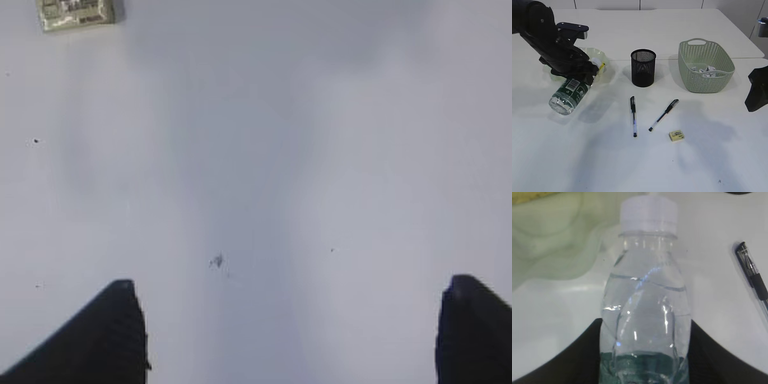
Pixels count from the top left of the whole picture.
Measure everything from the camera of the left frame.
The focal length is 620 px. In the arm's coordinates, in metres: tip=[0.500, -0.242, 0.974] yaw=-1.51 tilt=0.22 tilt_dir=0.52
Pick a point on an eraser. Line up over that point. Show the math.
Eraser: pixel (75, 0)
Where the gripper would land: (317, 133)
Offset right in the picture ~ -0.112 m
Offset up in the picture ~ 0.060 m
Picture right, in the arm's axes = (cos(yaw), sin(yaw)) = (cos(-1.51), sin(-1.51)) = (0.061, -0.998)
Picture up, in the arm's axes = (-sin(yaw), cos(yaw)) = (0.998, 0.061)
Move = offset right * picture right + offset up * picture up = -0.112 * (0.061, -0.998) + 0.060 * (0.998, 0.061) = (0.053, 0.115) m
New position = tip + move = (0.500, -0.242) + (0.053, 0.115) = (0.553, -0.127) m
Distance to move = sqrt(0.053**2 + 0.115**2) = 0.127 m
Lined up before moving (within 0.02 m)? 0.127 >= 0.02, so no
